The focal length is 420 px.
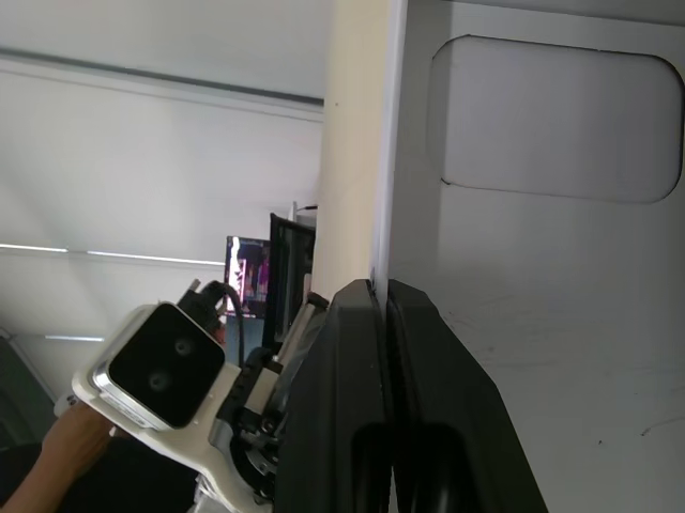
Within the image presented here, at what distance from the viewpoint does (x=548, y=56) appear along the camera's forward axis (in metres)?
0.121

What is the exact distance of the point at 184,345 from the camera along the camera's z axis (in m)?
0.185

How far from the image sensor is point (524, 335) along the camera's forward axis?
0.375 ft

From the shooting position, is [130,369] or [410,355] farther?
[130,369]

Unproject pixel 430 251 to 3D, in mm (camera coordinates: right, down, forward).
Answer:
(26, -1, 116)

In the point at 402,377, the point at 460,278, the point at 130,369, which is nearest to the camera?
the point at 402,377

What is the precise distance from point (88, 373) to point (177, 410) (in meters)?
0.037

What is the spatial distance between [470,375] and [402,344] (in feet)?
0.038

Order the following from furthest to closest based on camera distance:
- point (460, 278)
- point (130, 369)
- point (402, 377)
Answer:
1. point (130, 369)
2. point (460, 278)
3. point (402, 377)

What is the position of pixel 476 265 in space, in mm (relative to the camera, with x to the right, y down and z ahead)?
(39, 3, 117)

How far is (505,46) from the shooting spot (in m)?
0.121

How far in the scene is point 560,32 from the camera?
0.122 meters

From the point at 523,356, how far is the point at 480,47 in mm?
88

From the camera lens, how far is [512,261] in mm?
117

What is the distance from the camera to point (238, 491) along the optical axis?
0.579 feet

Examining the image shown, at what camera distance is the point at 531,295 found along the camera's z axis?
116 mm

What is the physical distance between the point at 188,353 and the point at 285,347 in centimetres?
4.2

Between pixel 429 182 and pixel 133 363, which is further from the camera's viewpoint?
pixel 133 363

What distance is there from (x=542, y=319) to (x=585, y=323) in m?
0.013

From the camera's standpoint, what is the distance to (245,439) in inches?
6.84

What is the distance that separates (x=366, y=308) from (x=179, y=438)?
0.432 ft

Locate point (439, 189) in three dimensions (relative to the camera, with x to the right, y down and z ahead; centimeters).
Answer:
(2.8, -1.9, 11.8)
